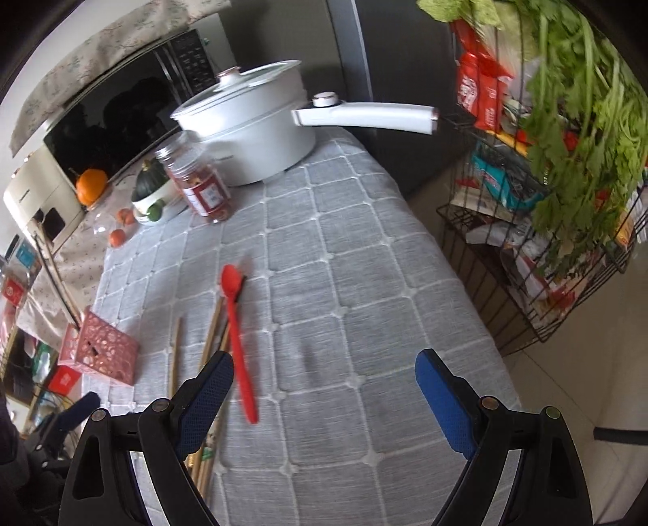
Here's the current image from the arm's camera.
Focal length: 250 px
<question>Which one's further back, point <283, 187> or point <325, 303>?
1. point <325, 303> 2. point <283, 187></question>
<answer>2</answer>
<question>please estimate depth for point <301, 99>
1. 31.3 centimetres 2. 19.6 centimetres</question>
<answer>1</answer>
<question>From the camera, how far is point <122, 318>?
1. 19.8 centimetres 2. 30.2 centimetres</question>
<answer>2</answer>
<question>How far do you reckon point <439, 203> is from point <122, 318>?
1. 609.4 centimetres 2. 314.9 centimetres 3. 162.7 centimetres 4. 84.1 centimetres</question>
<answer>4</answer>
<question>Point <505, 384> vs point <162, 334>, which is nearer the lens?
1. point <162, 334> 2. point <505, 384></question>
<answer>2</answer>
<question>Please determine how far apart point <301, 99> and point <162, 334> are.
1. 56.5 centimetres 2. 20.0 centimetres 3. 28.3 centimetres 4. 40.0 centimetres</question>
<answer>4</answer>
<question>Need depth of point <439, 203> from the camera.
1. 118.9 centimetres 2. 68.8 centimetres</question>
<answer>2</answer>
